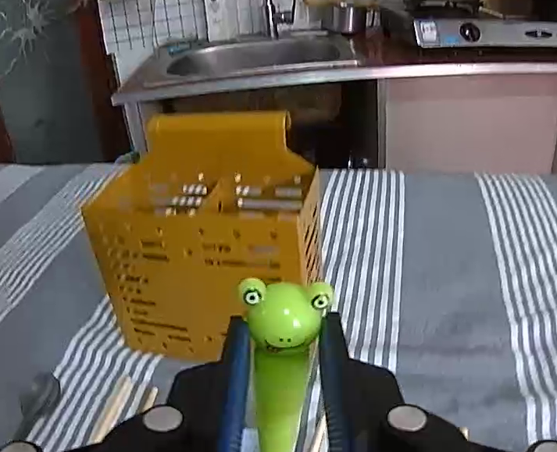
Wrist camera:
Depth to the green frog handle at pixel <280, 378>, please. Give it in inches. Roughly is fine. -> ~5 in
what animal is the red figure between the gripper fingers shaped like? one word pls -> Frog, though it's green rather than red.
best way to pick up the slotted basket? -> Pinch a thin upper wall.
For this image, determine the depth of the holder at pixel <213, 257>. Give it in inches. Roughly is fine. -> ~12 in
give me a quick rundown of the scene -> The gripper is over a striped cloth, with a green frog-headed item between its fingers and a yellow slotted basket just behind it. A dark spoon and some light wooden sticks lie nearby on the cloth. In the background there's a kitchen counter with a metal sink, a pot and a stove.
